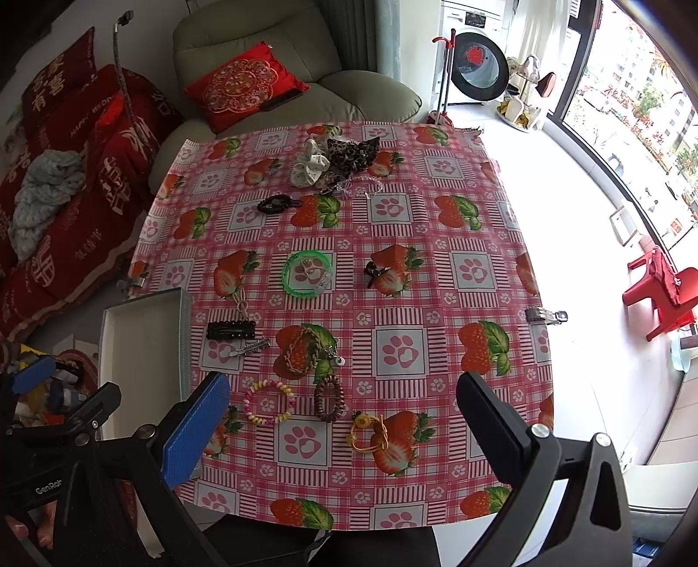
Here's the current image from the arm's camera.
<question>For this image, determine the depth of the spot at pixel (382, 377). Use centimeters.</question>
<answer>33.6</answer>
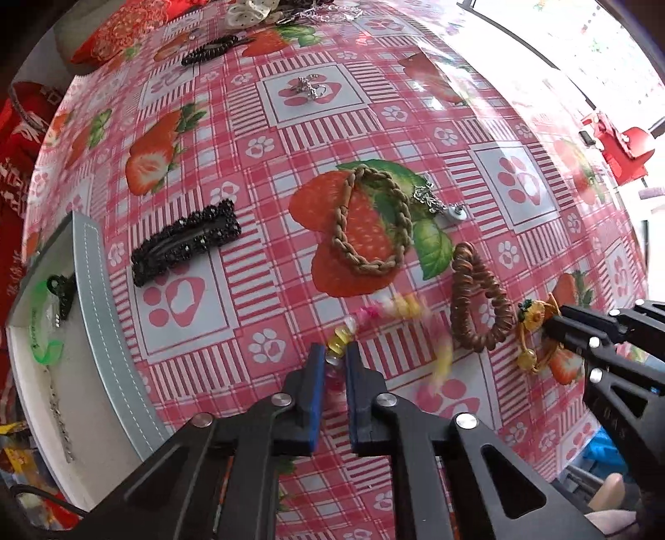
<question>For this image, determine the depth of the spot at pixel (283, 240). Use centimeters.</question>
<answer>13.8</answer>
